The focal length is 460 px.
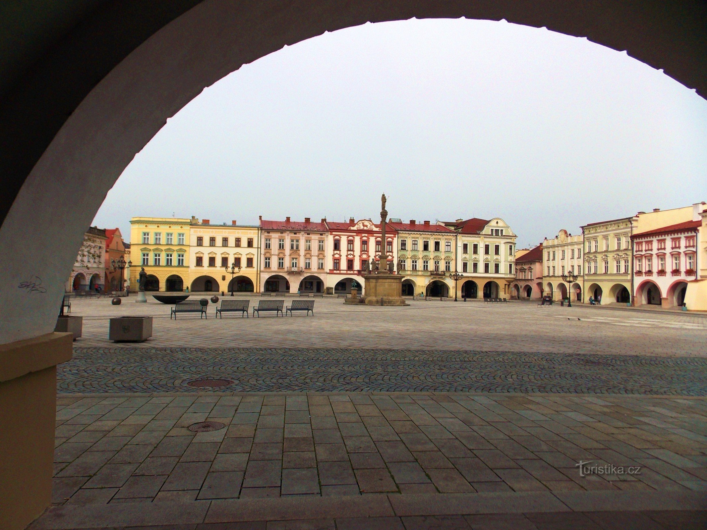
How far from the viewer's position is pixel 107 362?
9875 millimetres

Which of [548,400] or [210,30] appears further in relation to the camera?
[548,400]

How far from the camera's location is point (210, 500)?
3688 millimetres

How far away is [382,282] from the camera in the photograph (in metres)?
36.7

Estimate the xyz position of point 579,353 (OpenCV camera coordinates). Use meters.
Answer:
(6.27, 2.46, 12.80)

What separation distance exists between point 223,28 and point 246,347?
33.0 feet

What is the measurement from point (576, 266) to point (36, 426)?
2822 inches

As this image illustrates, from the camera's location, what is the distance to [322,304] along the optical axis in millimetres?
37500

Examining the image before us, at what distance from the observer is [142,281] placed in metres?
44.1

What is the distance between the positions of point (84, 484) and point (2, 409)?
1.34 meters

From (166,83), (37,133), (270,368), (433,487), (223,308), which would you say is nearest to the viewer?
(37,133)

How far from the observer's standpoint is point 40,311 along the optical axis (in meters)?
3.38

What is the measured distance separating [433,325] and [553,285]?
189 ft

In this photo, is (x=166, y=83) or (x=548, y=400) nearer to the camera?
(x=166, y=83)

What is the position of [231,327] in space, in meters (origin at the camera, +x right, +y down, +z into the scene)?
(-4.74, 2.42, 17.89)

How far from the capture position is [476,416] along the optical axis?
6184 millimetres

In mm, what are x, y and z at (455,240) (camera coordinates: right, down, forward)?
(16066, -3886, 72625)

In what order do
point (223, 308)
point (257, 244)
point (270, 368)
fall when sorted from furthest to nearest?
point (257, 244) > point (223, 308) > point (270, 368)

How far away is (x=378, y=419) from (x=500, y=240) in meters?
71.6

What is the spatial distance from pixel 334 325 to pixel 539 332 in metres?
8.55

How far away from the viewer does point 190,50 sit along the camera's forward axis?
127 inches

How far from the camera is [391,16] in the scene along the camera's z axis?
3844mm
